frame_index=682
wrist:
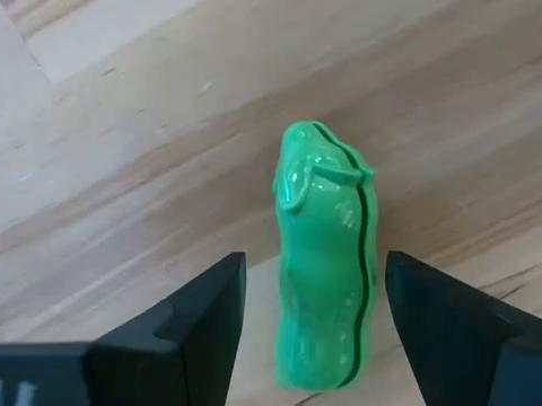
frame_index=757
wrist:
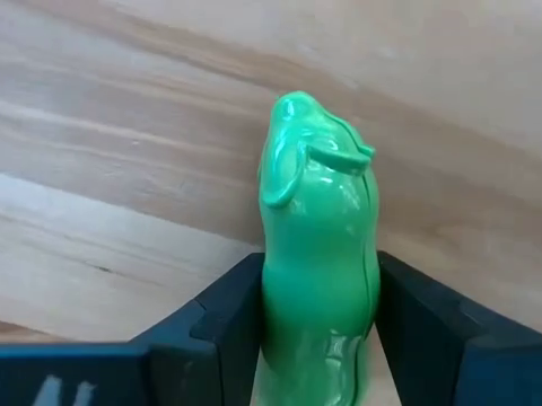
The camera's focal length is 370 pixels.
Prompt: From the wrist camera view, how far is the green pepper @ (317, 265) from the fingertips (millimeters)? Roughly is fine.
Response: approximately 31 mm

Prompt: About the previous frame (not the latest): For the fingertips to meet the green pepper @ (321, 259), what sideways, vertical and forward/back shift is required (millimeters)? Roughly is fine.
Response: 0 mm to the right, 3 mm up and 1 mm back

